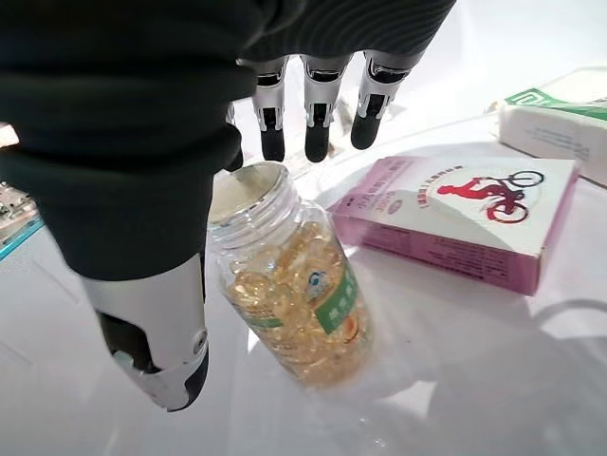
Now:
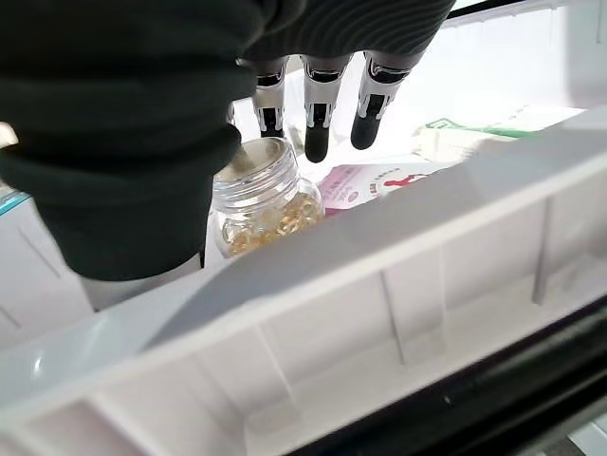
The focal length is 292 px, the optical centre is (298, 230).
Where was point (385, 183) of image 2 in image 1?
[439, 190]
